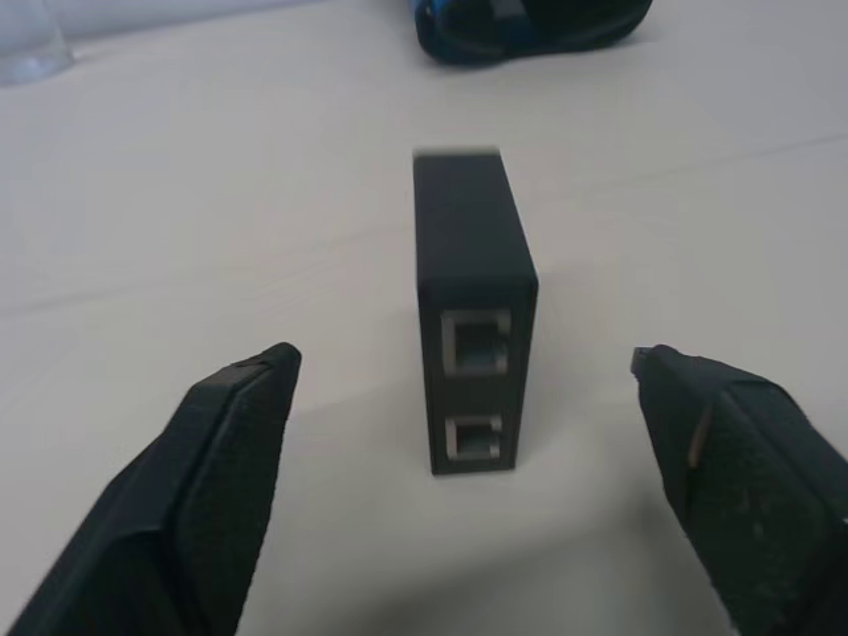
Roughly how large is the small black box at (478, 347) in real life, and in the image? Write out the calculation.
Physical span ~ 7.2 cm
Edges: (473, 151), (482, 471)
Span in the image = sqrt((482 - 473)**2 + (471 - 151)**2) = 320 px
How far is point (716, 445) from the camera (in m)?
0.071
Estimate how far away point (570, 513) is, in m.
0.103
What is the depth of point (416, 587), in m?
0.096
